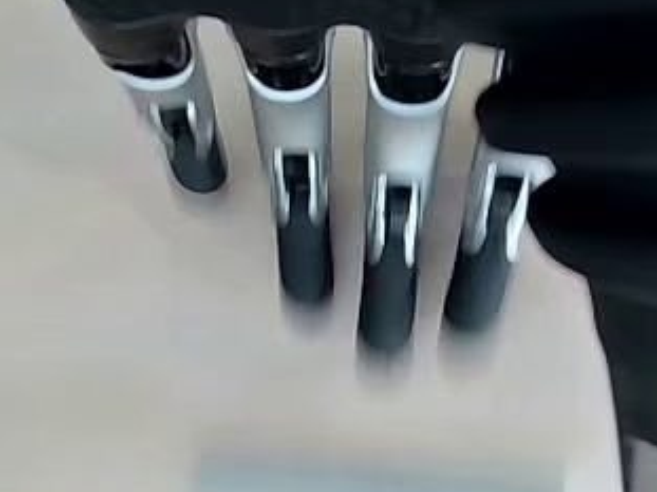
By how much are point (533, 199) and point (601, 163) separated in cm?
1.3

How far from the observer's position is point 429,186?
0.14 metres

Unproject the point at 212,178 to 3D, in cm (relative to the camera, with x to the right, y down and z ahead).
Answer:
(-2.6, -1.5, 15.7)

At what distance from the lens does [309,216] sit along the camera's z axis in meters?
0.14

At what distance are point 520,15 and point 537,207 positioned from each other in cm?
2.0

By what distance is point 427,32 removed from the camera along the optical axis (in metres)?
0.08

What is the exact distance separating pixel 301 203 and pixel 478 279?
0.04 m

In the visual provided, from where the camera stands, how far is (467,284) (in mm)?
143

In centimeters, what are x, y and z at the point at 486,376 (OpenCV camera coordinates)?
(3.8, 3.1, 15.3)

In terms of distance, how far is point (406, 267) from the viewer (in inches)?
5.59

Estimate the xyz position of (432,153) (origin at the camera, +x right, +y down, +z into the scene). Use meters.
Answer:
(0.020, -0.017, 0.133)

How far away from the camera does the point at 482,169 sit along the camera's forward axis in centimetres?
12.9

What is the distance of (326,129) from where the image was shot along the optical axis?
137 mm

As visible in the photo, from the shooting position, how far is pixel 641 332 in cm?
6.2

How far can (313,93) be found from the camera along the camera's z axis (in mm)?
129
